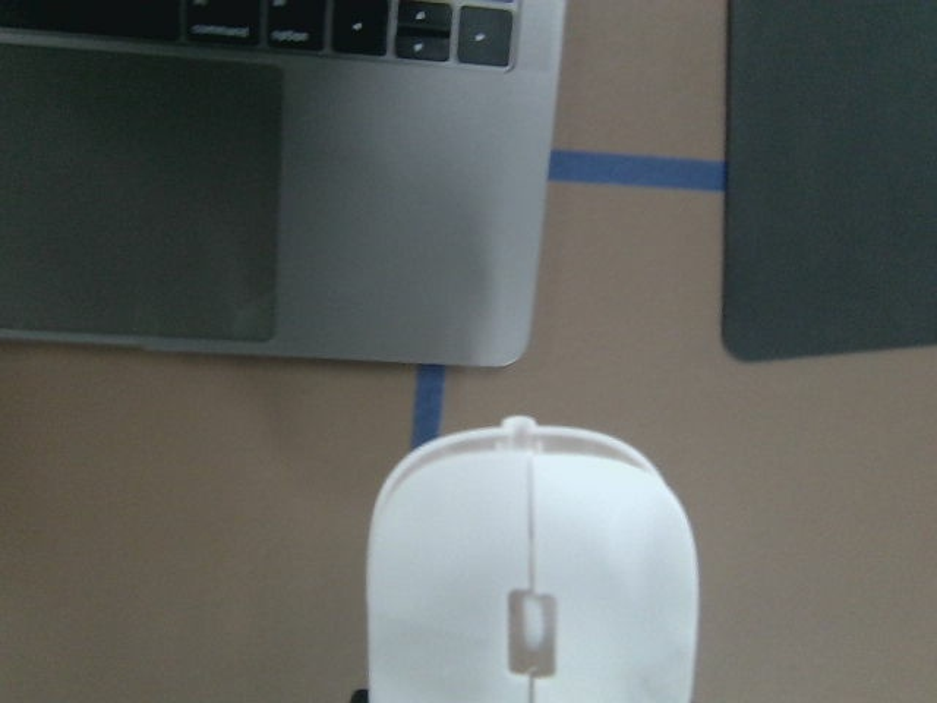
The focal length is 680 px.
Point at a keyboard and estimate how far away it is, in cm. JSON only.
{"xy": [457, 32], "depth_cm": 21.3}
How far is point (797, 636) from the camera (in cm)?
26.3
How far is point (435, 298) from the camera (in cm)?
22.9
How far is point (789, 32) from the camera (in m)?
0.223
